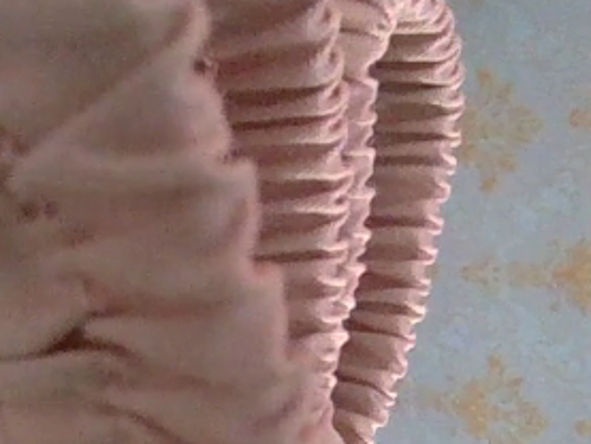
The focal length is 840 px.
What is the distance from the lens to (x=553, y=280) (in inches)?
15.42

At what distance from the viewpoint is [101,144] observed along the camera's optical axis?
52 mm

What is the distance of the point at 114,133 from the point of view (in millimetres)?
52

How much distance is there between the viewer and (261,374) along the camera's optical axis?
0.171 feet

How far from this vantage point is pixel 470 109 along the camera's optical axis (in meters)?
0.42

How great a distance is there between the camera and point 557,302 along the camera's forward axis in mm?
390

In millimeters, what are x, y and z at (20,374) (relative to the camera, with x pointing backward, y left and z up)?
(-55, 19, -10)

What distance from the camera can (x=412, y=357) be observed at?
45.7cm

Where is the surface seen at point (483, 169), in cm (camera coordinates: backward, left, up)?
(-41.8, -9.1, 2.5)

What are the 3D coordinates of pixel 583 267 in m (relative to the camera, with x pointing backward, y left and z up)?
(-0.381, -0.128, -0.021)

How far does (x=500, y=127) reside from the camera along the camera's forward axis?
1.343ft

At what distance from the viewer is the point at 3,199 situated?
0.05m
